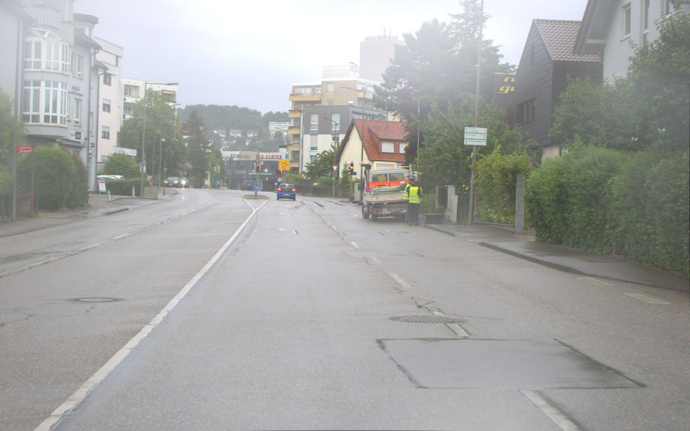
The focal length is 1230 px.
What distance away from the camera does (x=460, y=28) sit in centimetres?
6843

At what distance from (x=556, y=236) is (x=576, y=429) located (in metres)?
23.7

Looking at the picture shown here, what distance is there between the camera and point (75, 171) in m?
56.3

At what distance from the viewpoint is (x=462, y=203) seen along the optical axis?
4934cm

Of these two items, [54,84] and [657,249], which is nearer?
[657,249]

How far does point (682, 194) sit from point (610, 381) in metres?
12.1

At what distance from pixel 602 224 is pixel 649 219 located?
318 cm

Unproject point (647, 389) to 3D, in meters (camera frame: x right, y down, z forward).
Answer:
(2.39, 1.39, 9.67)

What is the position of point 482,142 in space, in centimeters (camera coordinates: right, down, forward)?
(506, -246, 4456)

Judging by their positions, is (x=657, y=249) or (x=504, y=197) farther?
(x=504, y=197)

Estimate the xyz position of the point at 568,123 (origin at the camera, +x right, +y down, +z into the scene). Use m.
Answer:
(5.68, -2.19, 31.00)

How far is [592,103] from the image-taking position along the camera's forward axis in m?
30.7

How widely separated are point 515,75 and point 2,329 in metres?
57.5

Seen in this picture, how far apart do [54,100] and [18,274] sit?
50.8m

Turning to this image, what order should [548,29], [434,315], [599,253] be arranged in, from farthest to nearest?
[548,29]
[599,253]
[434,315]

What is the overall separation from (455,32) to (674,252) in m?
50.2

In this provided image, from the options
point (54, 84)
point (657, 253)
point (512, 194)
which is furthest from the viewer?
point (54, 84)

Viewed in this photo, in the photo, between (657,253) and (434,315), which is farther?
(657,253)

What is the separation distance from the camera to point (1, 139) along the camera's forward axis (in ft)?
207

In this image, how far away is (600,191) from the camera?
87.8ft

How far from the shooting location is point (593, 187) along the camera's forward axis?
88.5 ft

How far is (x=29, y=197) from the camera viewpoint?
46.6 meters

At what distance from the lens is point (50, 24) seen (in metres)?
69.6
